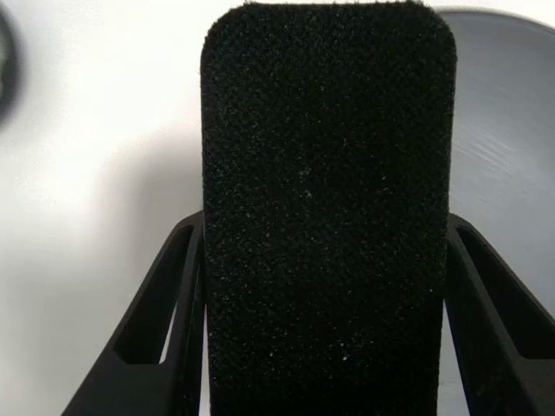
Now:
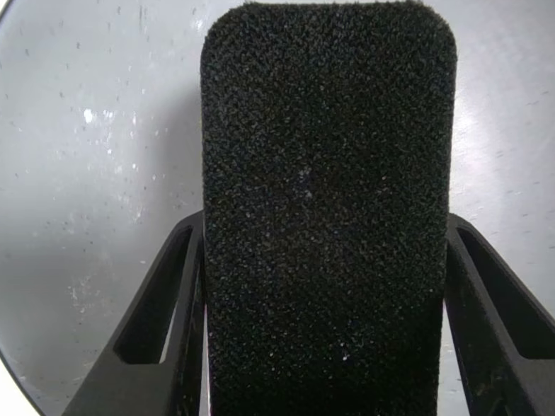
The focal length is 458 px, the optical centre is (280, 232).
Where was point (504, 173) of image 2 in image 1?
out of view
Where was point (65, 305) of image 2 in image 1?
hidden
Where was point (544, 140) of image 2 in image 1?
out of view
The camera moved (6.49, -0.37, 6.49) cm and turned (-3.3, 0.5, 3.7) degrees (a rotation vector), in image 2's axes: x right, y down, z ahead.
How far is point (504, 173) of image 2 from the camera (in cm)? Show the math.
In image 1: out of view, so can't triangulate
Depth ≈ 15.7 cm
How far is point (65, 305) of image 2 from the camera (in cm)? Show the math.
In image 1: hidden, so can't triangulate
Depth ≈ 16.9 cm
